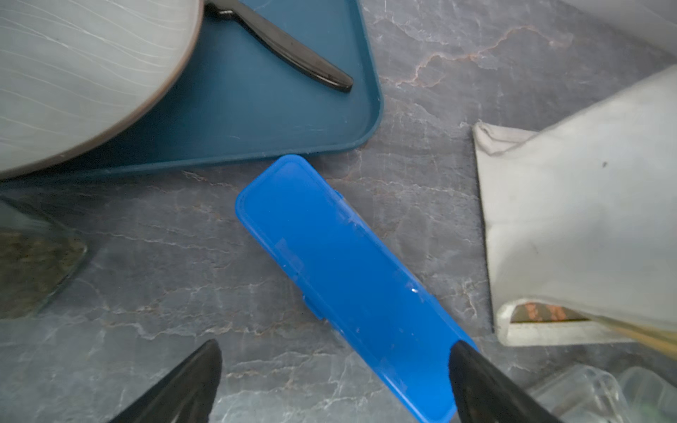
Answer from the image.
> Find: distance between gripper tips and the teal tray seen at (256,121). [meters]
0.133 m.
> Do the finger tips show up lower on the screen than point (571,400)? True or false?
False.
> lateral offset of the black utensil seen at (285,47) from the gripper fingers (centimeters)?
About 3.5 cm left, I think.
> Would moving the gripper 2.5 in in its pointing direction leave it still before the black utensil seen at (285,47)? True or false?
True.
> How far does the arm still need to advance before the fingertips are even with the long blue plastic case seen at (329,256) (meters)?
Close to 0.044 m.
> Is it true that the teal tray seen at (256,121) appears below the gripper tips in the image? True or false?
False.
